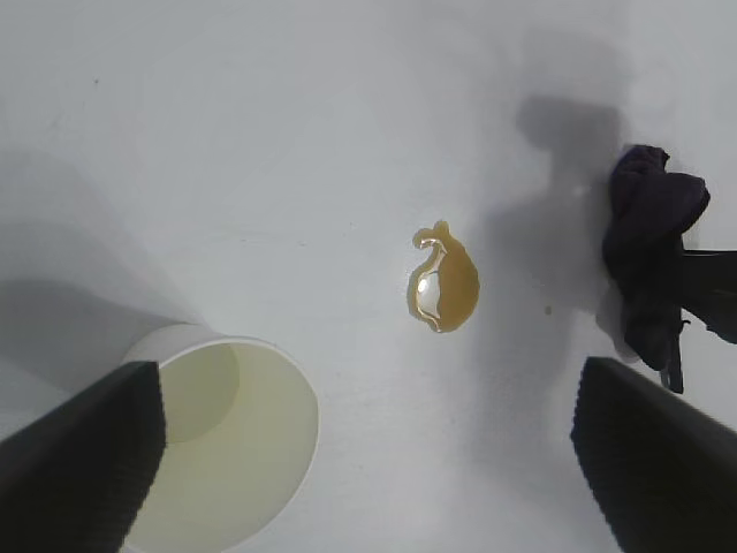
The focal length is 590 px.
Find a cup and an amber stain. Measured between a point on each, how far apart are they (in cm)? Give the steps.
Cup: pixel (238, 400), depth ~ 25.9 cm
Amber stain: pixel (449, 267), depth ~ 31.9 cm
Offset across the image ~ 11.4 cm
Depth offset = 31.9 - 25.9 = 6.0 cm
Straight-line distance = sqrt(offset across the image**2 + depth offset**2) = sqrt(11.4**2 + 6.0**2) = 12.9 cm
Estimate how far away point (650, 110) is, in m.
0.376
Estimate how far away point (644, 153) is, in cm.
35.6
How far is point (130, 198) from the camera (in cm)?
24.2
